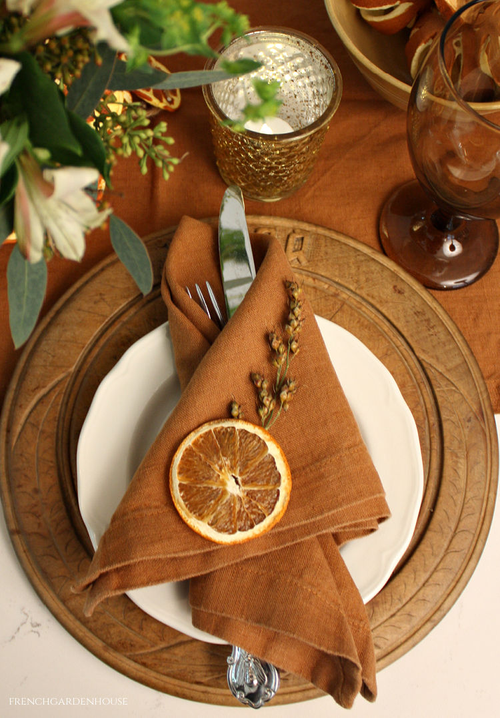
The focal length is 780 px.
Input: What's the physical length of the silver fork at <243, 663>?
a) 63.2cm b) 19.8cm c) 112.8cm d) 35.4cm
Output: b
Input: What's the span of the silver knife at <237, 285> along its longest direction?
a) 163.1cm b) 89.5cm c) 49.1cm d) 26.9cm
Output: d
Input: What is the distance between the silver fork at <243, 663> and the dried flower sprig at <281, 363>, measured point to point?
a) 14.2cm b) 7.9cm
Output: a
